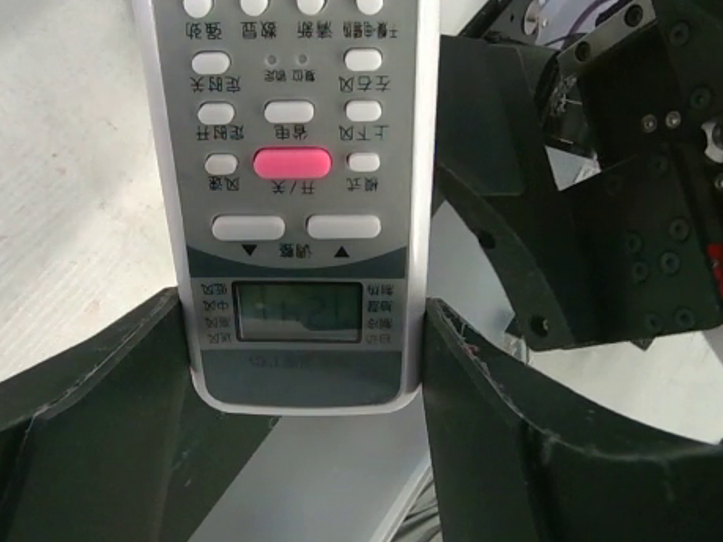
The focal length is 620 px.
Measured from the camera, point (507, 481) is three inches away.
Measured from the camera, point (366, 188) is five inches away.
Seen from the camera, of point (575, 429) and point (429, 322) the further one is point (429, 322).
